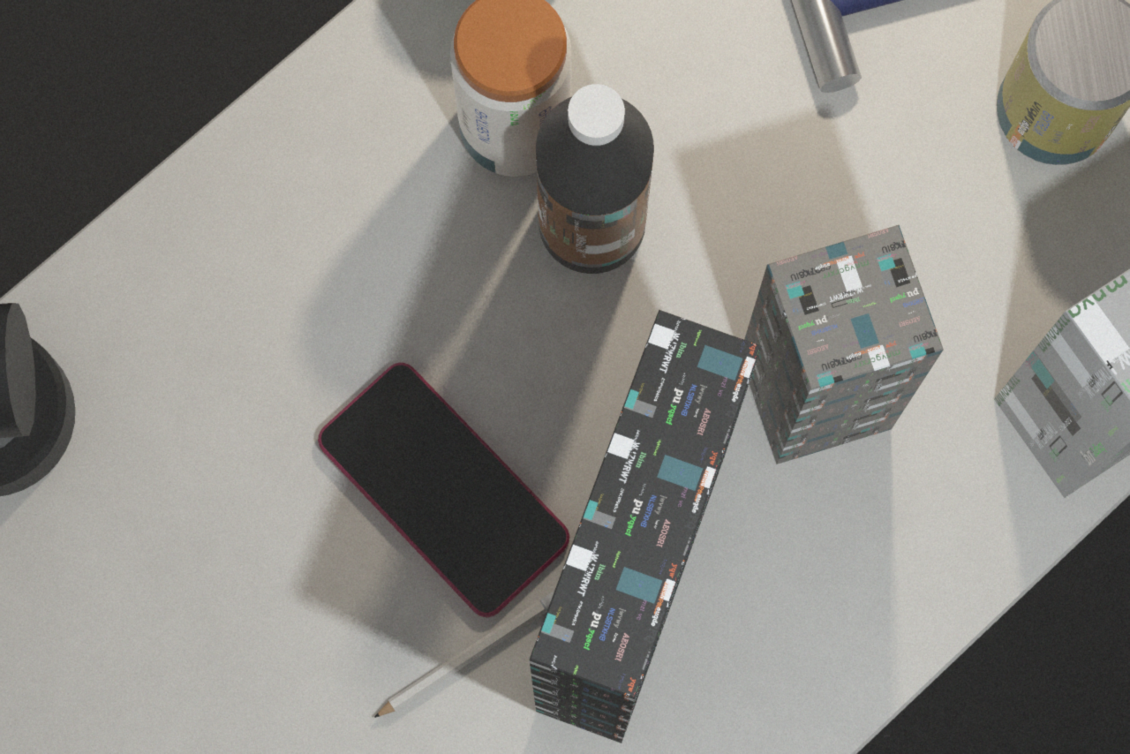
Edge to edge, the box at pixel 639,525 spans 5 cm.
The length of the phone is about 15 cm.
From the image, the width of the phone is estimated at 7 cm.
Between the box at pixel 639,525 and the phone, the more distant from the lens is the phone.
